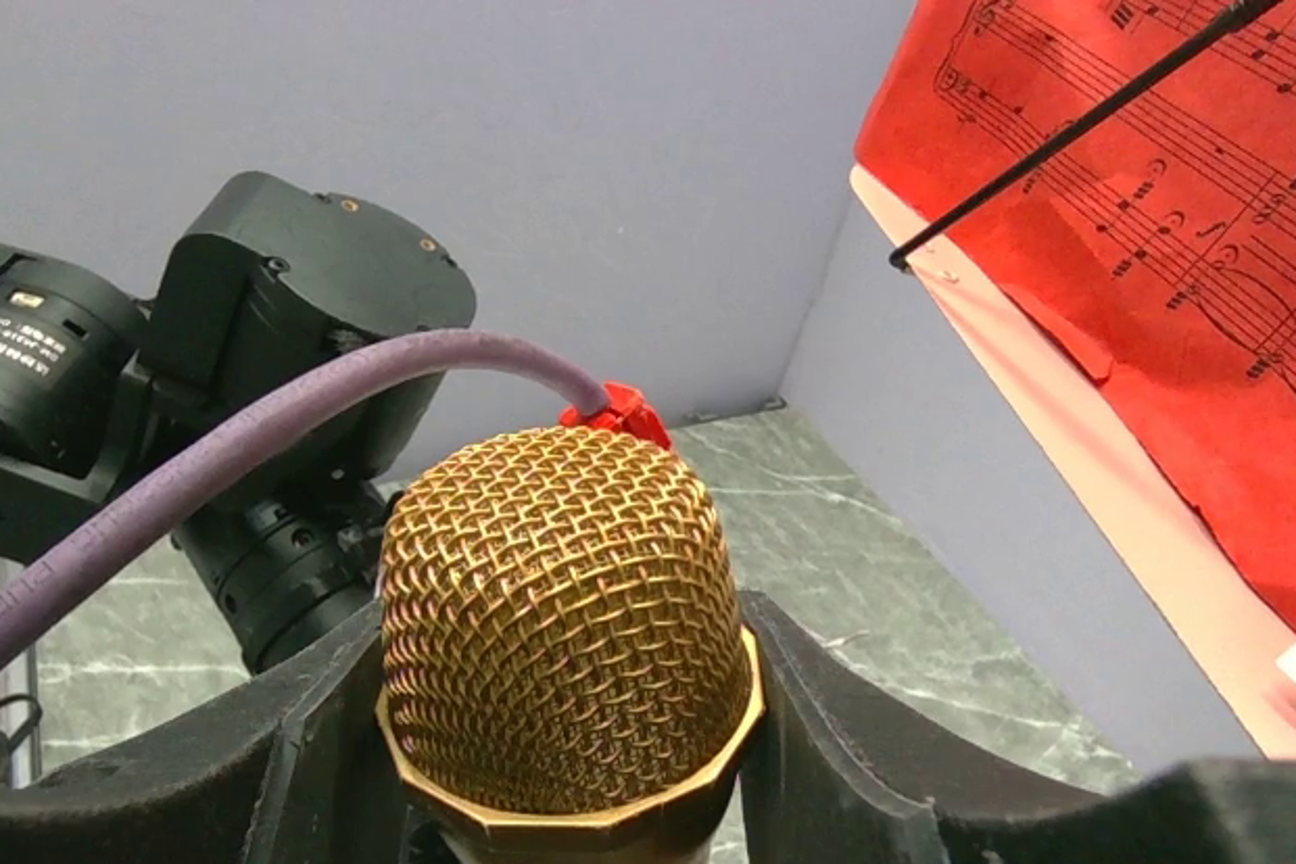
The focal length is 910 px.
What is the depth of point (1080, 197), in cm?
19.2
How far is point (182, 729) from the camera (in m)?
0.089
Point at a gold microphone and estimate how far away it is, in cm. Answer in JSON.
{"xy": [568, 710], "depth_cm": 9.6}
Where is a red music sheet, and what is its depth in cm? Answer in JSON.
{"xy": [1232, 249], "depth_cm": 16.6}
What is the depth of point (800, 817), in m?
0.097
